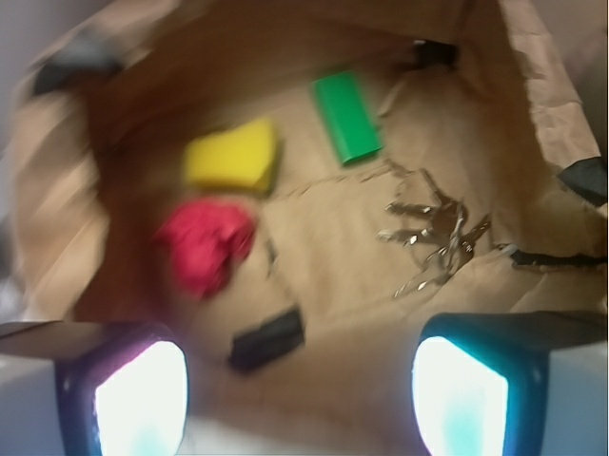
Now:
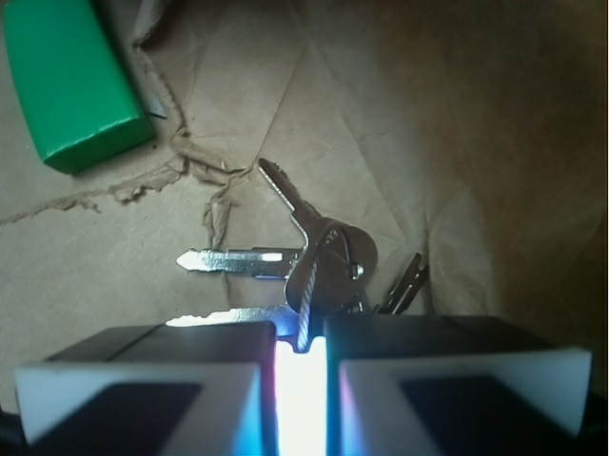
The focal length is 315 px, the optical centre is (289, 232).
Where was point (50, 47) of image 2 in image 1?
[343, 113]
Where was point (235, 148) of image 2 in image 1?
[410, 162]
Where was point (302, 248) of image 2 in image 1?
[436, 208]
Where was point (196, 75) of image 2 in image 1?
[395, 128]
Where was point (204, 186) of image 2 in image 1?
[396, 177]
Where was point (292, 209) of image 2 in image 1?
[433, 191]
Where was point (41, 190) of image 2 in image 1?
[326, 172]
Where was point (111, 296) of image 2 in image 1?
[355, 220]
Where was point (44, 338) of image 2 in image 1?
[326, 234]
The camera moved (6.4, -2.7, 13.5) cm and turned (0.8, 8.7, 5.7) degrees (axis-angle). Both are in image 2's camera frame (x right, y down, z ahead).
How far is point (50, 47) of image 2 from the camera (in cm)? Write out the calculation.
In image 1: (343, 113)
Lens distortion: too large to triangulate
Estimated depth ≈ 8.1 cm
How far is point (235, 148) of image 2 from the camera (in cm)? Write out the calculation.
In image 1: (410, 162)
Lens distortion: small
Without the rotation = (410, 162) rotated by (-0.8, -8.7, -5.7) degrees = (351, 161)
Parallax in x = 351 − 235 = 116 px
Pixels from centre = 351 − 289 = 62 px
Depth = (focal length × move right − pixels from centre × move ahead) ÷ parallax = (315 × 6.4 − 62 × 13.5) ÷ 116 = (2016 − 837) ÷ 116 = 1179 ÷ 116 = 10.2 cm
